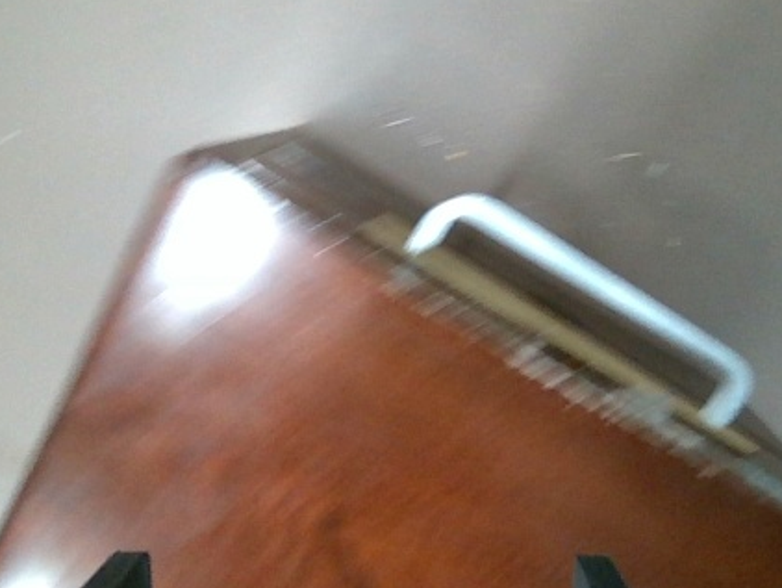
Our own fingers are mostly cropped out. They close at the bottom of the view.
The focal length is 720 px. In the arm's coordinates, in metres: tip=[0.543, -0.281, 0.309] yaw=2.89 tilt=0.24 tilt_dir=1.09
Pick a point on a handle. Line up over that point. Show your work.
Handle: pixel (490, 216)
Going straight down, the gripper lands at: (395, 384)
Error right in the picture: about 0.040 m
Error up in the picture: about 0.044 m
Picture right, in the arm's axes = (cos(yaw), sin(yaw)) = (cos(2.89), sin(2.89)) = (-0.969, 0.249)
Picture up, in the arm's axes = (-sin(yaw), cos(yaw)) = (-0.249, -0.969)
Move = error right * picture right + error up * picture up = 0.040 * (-0.969, 0.249) + 0.044 * (-0.249, -0.969) = (-0.050, -0.033) m
Target = tip + move = (0.543, -0.281) + (-0.050, -0.033) = (0.493, -0.314) m
Distance to move = sqrt((-0.050)^2 + (-0.033)^2) = 0.060 m
Lined up before moving (within 0.02 m)? 0.060 >= 0.02, so no
